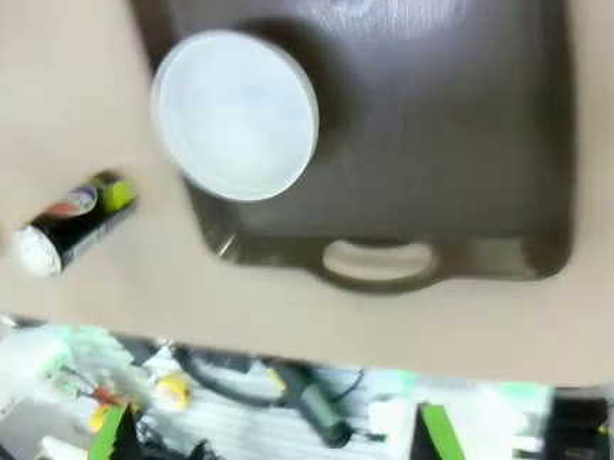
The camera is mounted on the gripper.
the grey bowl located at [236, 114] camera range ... 33.5 cm
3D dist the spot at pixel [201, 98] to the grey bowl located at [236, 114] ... 2.7 cm
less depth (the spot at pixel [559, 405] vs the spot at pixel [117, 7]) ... the spot at pixel [117, 7]
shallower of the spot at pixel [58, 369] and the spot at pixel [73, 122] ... the spot at pixel [73, 122]
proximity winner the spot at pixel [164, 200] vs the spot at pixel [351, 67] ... the spot at pixel [351, 67]
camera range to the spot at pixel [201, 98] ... 33.6 cm
